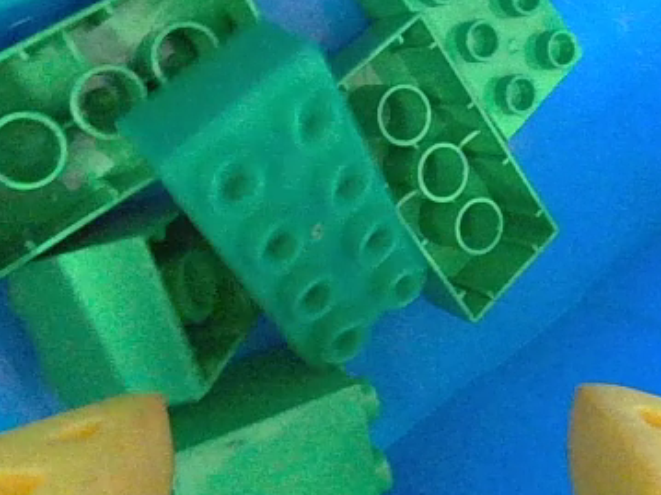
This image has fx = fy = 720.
With the green lego @ (x=15, y=146) as the reference, the green brick @ (x=468, y=207) lies to the right in the picture.
Gripper direction (vertical, image) to get away from the green lego @ (x=15, y=146): down.
